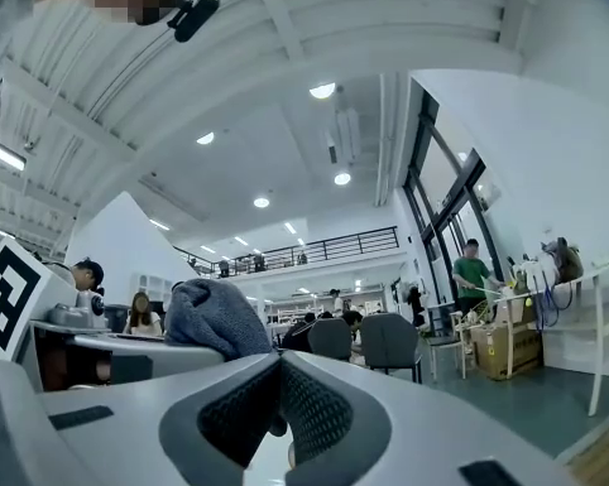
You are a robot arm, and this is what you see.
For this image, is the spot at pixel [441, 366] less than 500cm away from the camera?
Yes
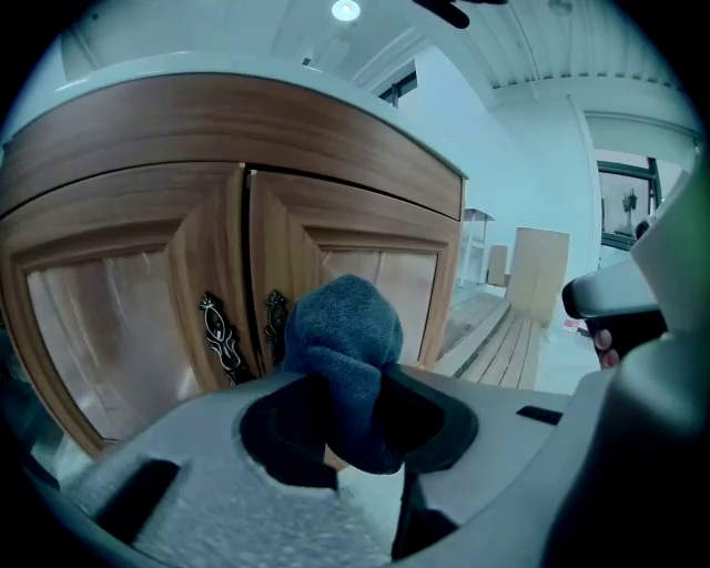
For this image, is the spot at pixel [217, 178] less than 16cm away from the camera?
Yes
